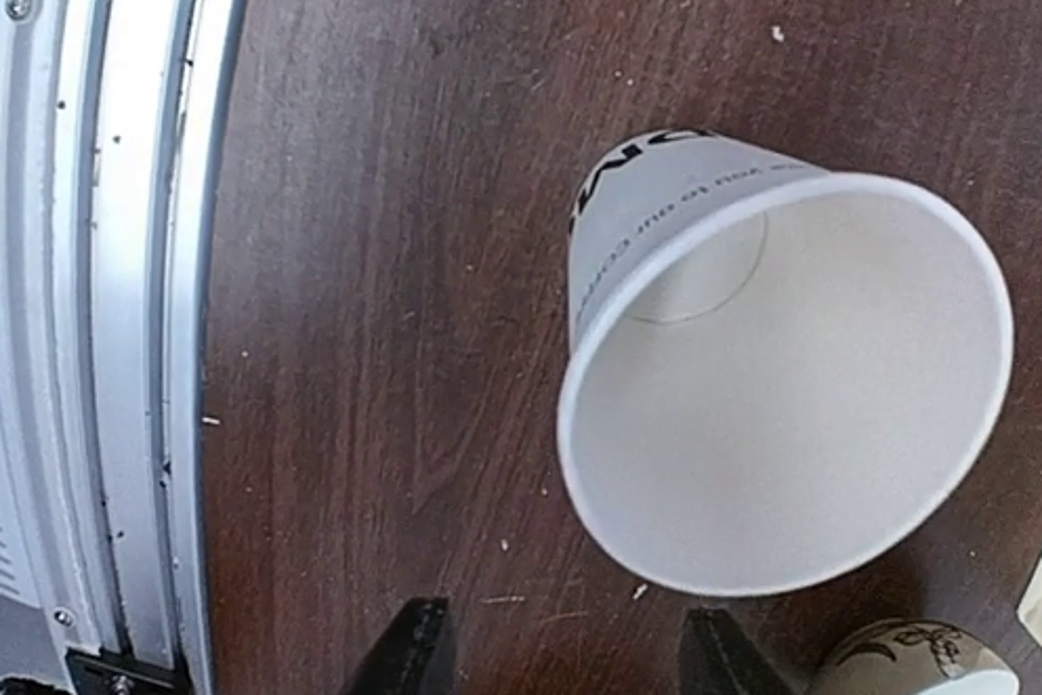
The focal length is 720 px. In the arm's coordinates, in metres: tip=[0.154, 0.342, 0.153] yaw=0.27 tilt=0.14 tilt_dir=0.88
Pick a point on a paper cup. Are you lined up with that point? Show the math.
Paper cup: pixel (788, 370)
Spot straight below the gripper: (516, 296)
Gap right in the picture ≈ 0.068 m
Gap up in the picture ≈ -0.003 m
Picture right, in the arm's axes = (cos(yaw), sin(yaw)) = (cos(0.27), sin(0.27)) = (0.964, 0.267)
Picture up, in the arm's axes = (-sin(yaw), cos(yaw)) = (-0.267, 0.964)
Move = gap right × picture right + gap up × picture up = 0.068 × (0.964, 0.267) + (-0.003) × (-0.267, 0.964) = (0.066, 0.015) m
Goal = tip + move = (0.154, 0.342) + (0.066, 0.015) = (0.220, 0.357) m
Length of the move = √(0.066² + 0.015²) = 0.068 m
Lined up (within 0.02 m)? 0.068 ≥ 0.02, so no
